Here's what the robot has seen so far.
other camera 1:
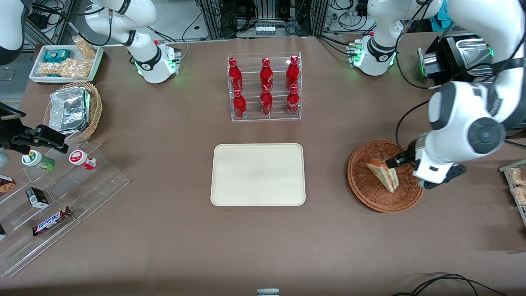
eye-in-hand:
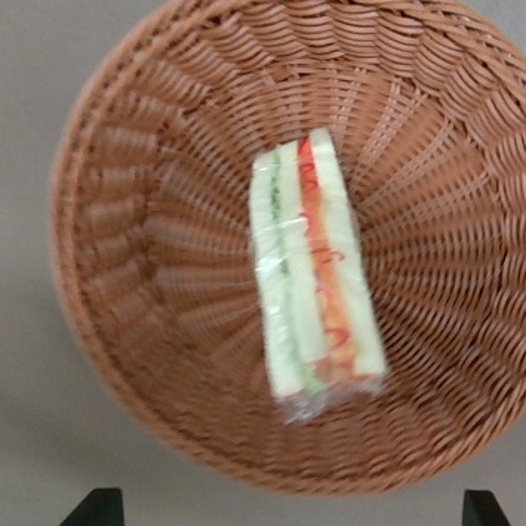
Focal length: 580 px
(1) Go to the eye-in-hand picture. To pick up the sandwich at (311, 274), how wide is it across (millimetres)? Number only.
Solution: 51
